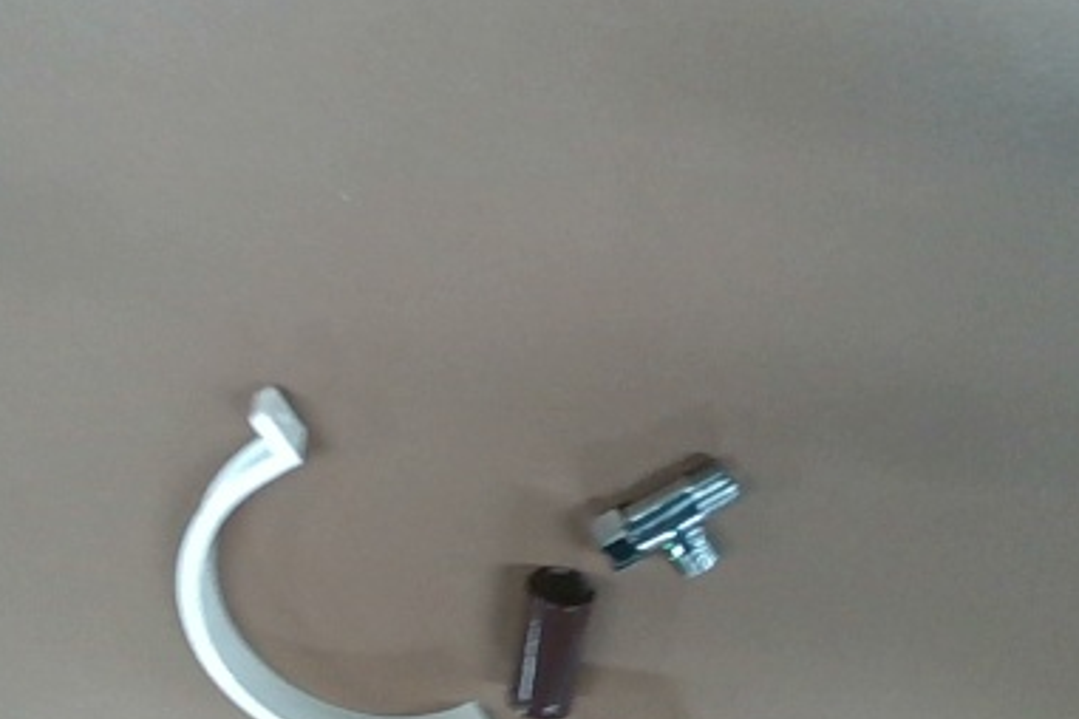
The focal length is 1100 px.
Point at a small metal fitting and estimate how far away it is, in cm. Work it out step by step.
Pixel: (664, 513)
Opposite edges: (612, 566), (736, 487)
Size in pixels = sqrt((736 - 612)^2 + (566 - 487)^2) = 147 px
True size: about 5.8 cm
Depth = focal length * true size / size in pixels = 1100 * 5.8 / 147 = 43.4 cm
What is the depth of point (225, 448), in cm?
45.8
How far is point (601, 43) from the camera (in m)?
0.38
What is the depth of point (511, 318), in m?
0.42
